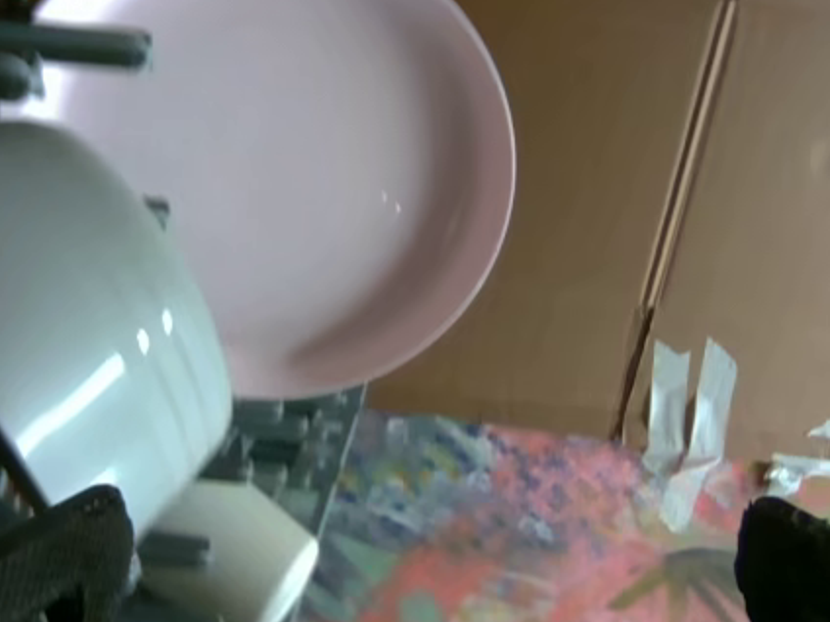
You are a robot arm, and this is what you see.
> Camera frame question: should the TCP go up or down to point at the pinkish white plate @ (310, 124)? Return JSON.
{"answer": "up"}
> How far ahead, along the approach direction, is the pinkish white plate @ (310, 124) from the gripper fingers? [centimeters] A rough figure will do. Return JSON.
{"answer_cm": 16}
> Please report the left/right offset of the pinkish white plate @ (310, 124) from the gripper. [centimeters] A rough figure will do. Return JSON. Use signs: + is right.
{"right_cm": -5}
